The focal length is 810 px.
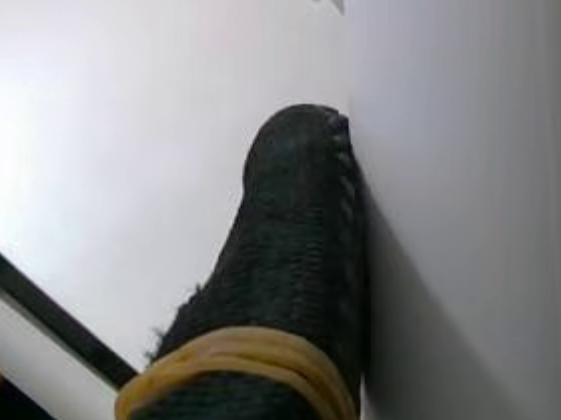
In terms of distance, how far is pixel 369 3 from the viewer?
81mm

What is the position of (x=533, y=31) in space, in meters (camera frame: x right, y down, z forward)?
(0.024, -0.017, 0.074)

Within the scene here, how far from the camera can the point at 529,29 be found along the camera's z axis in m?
0.074

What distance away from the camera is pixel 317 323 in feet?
0.217

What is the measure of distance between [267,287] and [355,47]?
0.098 ft

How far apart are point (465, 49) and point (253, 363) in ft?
0.117

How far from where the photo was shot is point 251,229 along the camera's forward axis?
7.6 centimetres

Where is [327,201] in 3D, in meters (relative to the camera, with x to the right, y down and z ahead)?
(0.005, -0.001, 0.078)

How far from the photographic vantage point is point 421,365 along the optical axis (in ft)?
0.261

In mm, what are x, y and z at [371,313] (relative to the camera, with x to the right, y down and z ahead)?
(9, 10, 83)

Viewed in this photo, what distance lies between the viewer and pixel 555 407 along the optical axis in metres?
0.075

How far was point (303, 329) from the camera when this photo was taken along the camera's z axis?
0.212 feet

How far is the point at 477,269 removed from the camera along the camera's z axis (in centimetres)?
7.6

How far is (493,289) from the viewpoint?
0.075 meters
